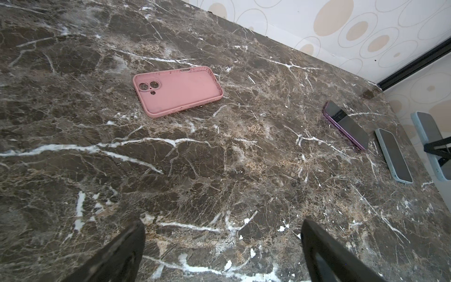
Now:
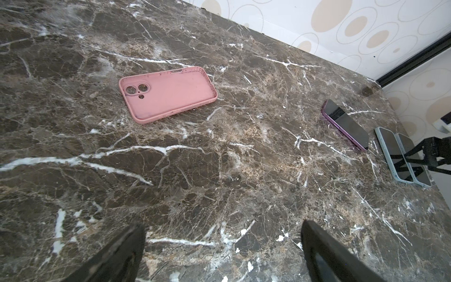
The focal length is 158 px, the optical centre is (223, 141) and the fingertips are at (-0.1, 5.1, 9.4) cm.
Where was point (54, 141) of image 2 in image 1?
[74, 131]
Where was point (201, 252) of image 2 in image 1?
[207, 236]
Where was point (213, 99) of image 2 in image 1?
[219, 97]
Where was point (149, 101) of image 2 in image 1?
[160, 97]
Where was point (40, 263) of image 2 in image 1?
[63, 237]
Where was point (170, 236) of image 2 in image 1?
[179, 220]
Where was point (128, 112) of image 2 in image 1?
[141, 106]
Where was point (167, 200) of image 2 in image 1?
[176, 188]
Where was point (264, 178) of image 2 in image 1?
[267, 172]
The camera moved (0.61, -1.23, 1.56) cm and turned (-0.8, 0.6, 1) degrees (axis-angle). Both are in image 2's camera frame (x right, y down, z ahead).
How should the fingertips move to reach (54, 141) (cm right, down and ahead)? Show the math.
In image 1: (74, 131)
Lens distortion: small
Without the rotation = (74, 131) rotated by (0.8, -0.6, -1) degrees = (71, 131)
Parallax in x = 71 − 54 = 17 px
Pixels from centre = 71 − 223 = -152 px
Depth = (focal length × move right − pixels from centre × move ahead) ÷ parallax = (158 × 0.61 − (-152) × 1.56) ÷ 17 = (96.38 − (-237.12)) ÷ 17 = 333.5 ÷ 17 = 19.6 cm
Right of the camera ≈ -21.1 cm
Down from the camera ≈ 0.1 cm
From the fingertips = (right, down, depth) − fingertips = (-21.1, 0.1, 19.6) − (-0.1, 5.1, 9.4) = (-21.0, -5.0, 10.2) cm
Between the fingers? no
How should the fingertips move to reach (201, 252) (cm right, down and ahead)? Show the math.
In image 1: (207, 236)
Lens distortion: small, but non-square pixels can throw off triangulation
Depth by eye ≈ 19.7 cm
Right of the camera ≈ -2.8 cm
Down from the camera ≈ 12.9 cm
From the fingertips = (right, down, depth) − fingertips = (-2.8, 12.9, 19.7) − (-0.1, 5.1, 9.4) = (-2.7, 7.8, 10.3) cm
Between the fingers? no
